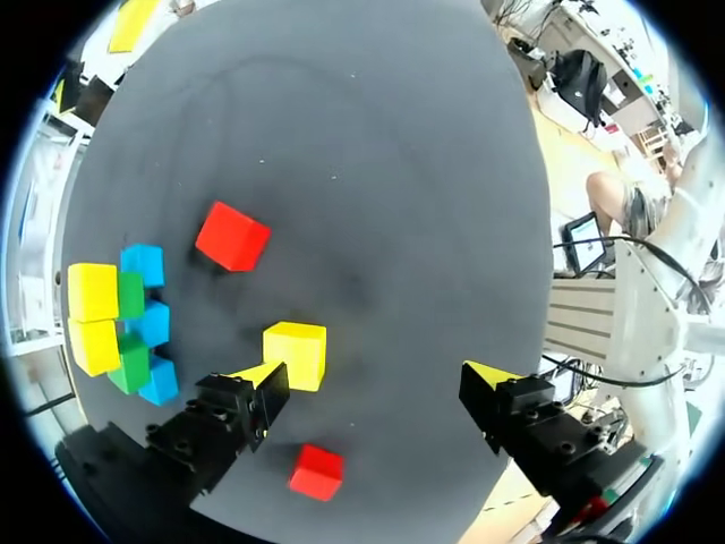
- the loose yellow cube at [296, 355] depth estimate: 11.2 centimeters.
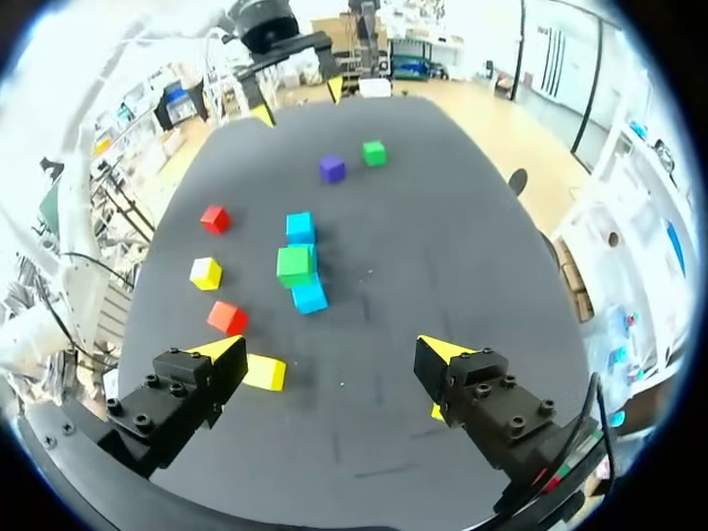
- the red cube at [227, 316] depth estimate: 22.0 centimeters.
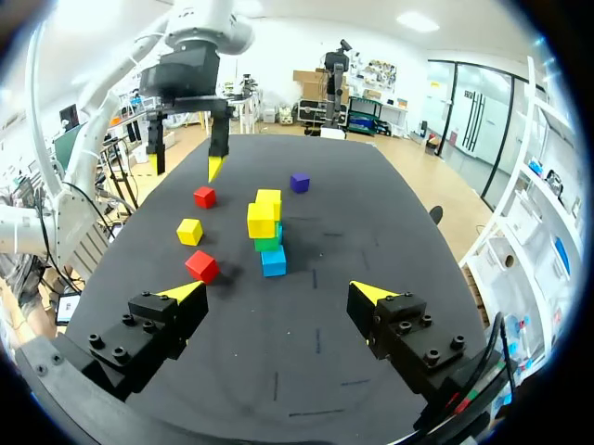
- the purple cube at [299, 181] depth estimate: 39.8 centimeters.
